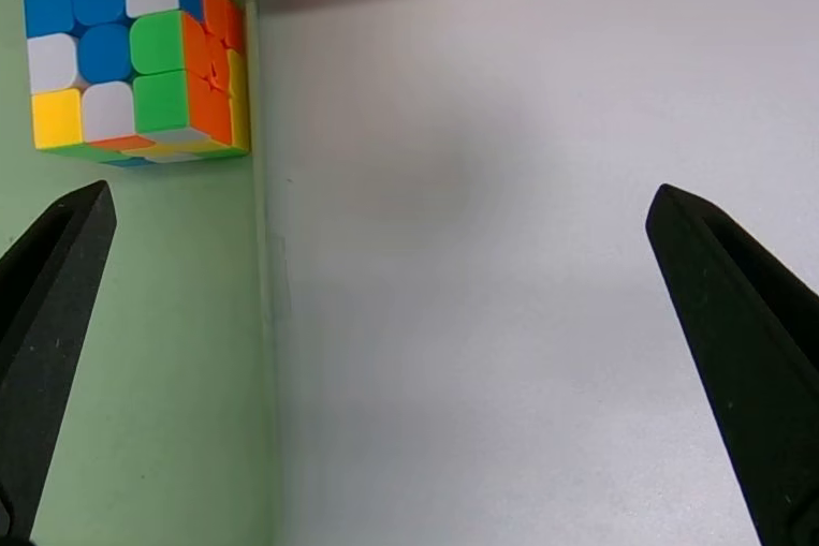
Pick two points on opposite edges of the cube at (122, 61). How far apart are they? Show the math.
Physical size ≈ 7.5 cm
Edges: (28, 70), (243, 51)
Size in pixels = sqrt((243 - 28)^2 + (70 - 51)^2) = 216 px
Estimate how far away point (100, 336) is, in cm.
28.2
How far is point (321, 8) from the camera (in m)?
0.271
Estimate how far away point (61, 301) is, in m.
0.101
